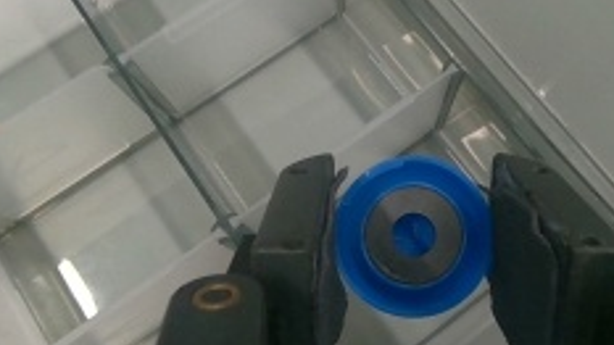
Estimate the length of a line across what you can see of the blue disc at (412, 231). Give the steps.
Physical size ≈ 2.5 cm
Edge pixels: (412, 156), (412, 317)
Size in pixels = 317 - 156 = 161 px
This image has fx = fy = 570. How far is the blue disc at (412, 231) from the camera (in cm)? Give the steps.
Distance = focal length × physical size / size in pixels = 570 × 2.5 / 161 = 8.9 cm
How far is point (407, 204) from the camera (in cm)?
9.1
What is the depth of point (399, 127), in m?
0.142
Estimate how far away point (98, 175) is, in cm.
16.6
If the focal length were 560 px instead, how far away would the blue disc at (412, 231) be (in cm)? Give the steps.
Distance = focal length × physical size / size in pixels = 560 × 2.5 / 161 = 8.7 cm
